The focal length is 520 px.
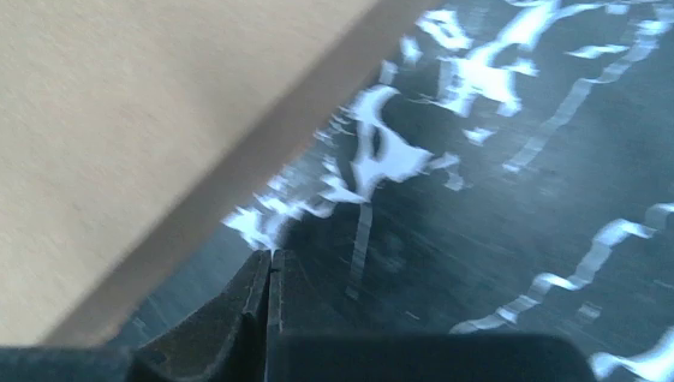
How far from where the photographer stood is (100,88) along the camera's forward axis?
11.1 centimetres

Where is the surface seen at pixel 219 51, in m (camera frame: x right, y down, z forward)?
(-0.025, -0.029, 0.107)

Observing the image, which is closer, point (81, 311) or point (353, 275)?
point (81, 311)

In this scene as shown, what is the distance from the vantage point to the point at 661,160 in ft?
0.483

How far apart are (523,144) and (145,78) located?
0.103 m

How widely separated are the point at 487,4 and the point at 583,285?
0.278 feet

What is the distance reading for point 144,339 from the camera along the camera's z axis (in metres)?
0.180

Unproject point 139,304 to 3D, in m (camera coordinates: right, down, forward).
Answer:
(-0.068, 0.039, 0.174)

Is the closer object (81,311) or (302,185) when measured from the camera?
(81,311)

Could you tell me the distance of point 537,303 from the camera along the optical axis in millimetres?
159

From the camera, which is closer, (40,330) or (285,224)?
(40,330)

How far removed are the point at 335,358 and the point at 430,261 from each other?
0.131 meters

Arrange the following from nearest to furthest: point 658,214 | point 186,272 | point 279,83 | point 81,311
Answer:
1. point 279,83
2. point 81,311
3. point 658,214
4. point 186,272

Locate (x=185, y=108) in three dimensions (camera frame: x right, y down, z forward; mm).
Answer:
(-33, -18, 110)

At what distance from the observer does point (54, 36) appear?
4.34 inches

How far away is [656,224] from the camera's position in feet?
0.493

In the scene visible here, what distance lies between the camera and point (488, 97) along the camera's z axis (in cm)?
15.1

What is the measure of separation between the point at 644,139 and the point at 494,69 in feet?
0.145

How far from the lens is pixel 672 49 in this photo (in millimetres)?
142

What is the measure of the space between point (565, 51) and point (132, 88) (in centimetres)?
11.3

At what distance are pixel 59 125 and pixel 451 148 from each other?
104 mm

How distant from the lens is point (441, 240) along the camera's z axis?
159mm

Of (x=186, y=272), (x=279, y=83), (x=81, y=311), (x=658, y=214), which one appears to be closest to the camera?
(x=279, y=83)
